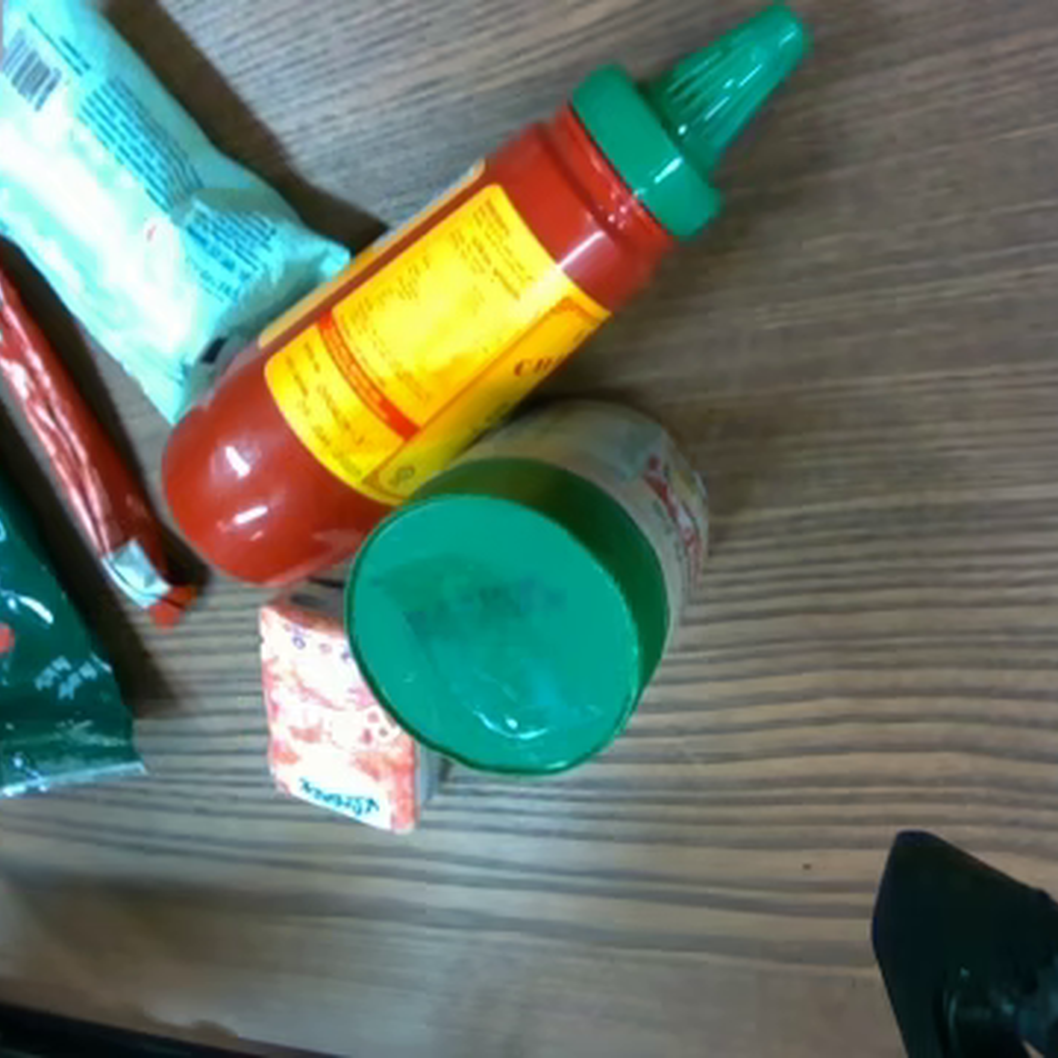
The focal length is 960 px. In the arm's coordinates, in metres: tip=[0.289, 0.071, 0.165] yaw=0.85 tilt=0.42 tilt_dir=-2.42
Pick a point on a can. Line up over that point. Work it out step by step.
Can: pixel (527, 571)
Going straight down, the gripper lands at: (663, 486)
Gap right in the image ≈ -0.019 m
Gap up in the image ≈ -0.009 m
Image right, in the arm's axes = (cos(yaw), sin(yaw)) = (cos(0.85), sin(0.85)) = (0.660, 0.751)
Image up, in the arm's axes = (-sin(yaw), cos(yaw)) = (-0.751, 0.660)
Move = gap right * image right + gap up * image up = -0.019 * (0.660, 0.751) + (-0.009) * (-0.751, 0.660) = (-0.006, -0.020) m
Goal = tip + move = (0.289, 0.071) + (-0.006, -0.020) = (0.283, 0.051) m
Distance to move = sqrt((-0.006)^2 + (-0.020)^2) = 0.021 m
Lined up already (within 0.02 m)? 0.021 >= 0.02, so no
